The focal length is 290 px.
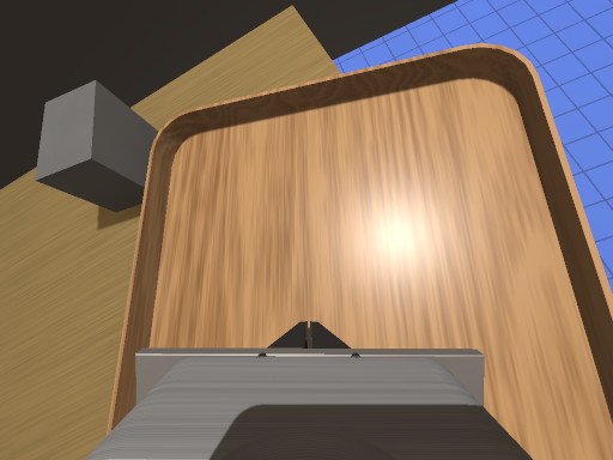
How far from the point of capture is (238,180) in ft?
0.671

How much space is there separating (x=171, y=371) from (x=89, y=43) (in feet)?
8.867

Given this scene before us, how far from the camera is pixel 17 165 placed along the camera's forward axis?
1.791m

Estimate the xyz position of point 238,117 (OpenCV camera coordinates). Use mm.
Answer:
(-50, -83, 216)

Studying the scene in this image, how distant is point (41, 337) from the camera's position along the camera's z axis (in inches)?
8.44

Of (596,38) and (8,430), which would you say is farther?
(8,430)

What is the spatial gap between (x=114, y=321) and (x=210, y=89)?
0.633 ft

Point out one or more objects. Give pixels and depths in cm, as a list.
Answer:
- block [95, 147]: 17.4 cm
- tray [386, 236]: 16.6 cm

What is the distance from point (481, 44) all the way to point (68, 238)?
0.320m

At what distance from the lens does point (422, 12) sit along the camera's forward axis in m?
1.327

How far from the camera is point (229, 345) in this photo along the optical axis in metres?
0.172

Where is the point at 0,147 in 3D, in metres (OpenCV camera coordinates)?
(-1.995, -0.535, 1.893)

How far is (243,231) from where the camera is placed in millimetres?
192

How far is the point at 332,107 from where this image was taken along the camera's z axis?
20.2 centimetres

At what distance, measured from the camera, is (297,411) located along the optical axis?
0.073 metres

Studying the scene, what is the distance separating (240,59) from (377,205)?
17.6 cm

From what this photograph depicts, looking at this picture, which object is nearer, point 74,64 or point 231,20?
point 231,20
